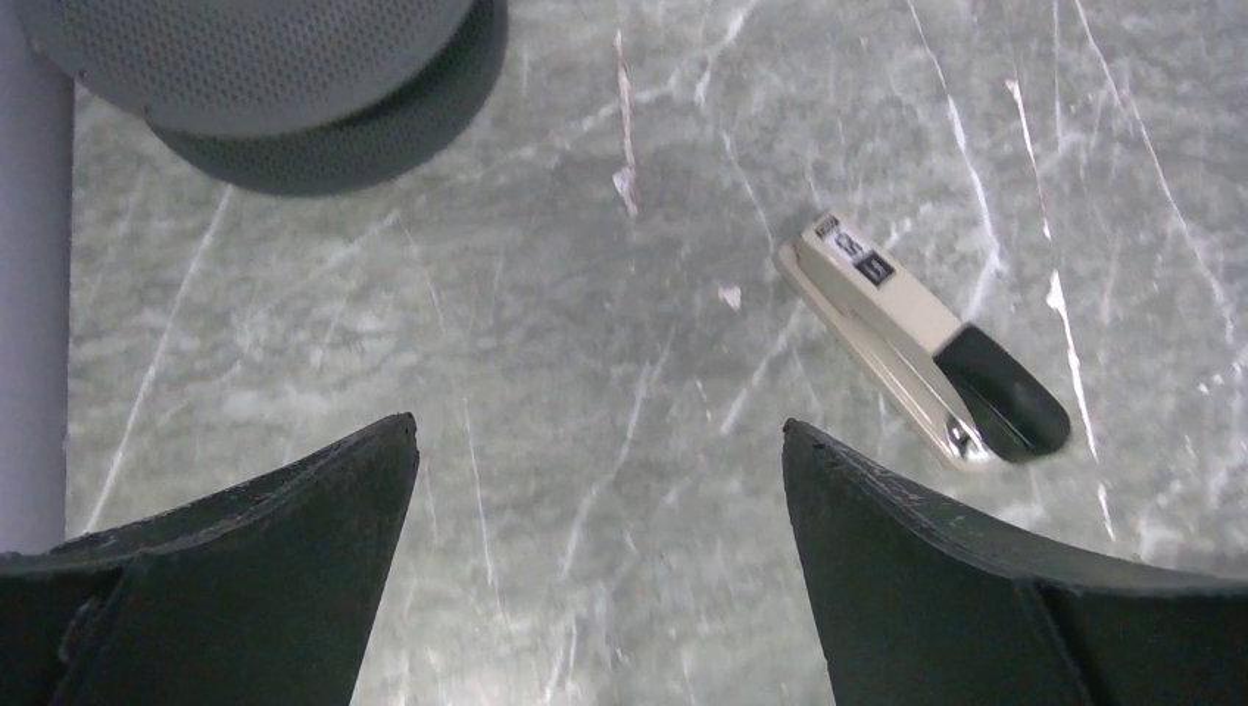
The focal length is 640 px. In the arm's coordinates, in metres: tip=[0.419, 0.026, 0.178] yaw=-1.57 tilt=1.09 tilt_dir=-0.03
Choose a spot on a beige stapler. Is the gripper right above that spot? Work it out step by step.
Beige stapler: pixel (989, 419)
Going straight down, the gripper lands at: (588, 459)
Offset right in the image ~ 0.172 m
Offset up in the image ~ 0.017 m
Image right, in the arm's axes = (cos(yaw), sin(yaw)) = (cos(-1.57), sin(-1.57)) = (0.001, -1.000)
Image up, in the arm's axes = (-sin(yaw), cos(yaw)) = (1.000, 0.001)
Move = offset right * image right + offset up * image up = 0.172 * (0.001, -1.000) + 0.017 * (1.000, 0.001) = (0.017, -0.172) m
Target = tip + move = (0.419, 0.026) + (0.017, -0.172) = (0.436, -0.146) m
Length of the move = sqrt(0.017**2 + (-0.172)**2) = 0.173 m
Lined up (within 0.02 m)? 0.173 >= 0.02, so no
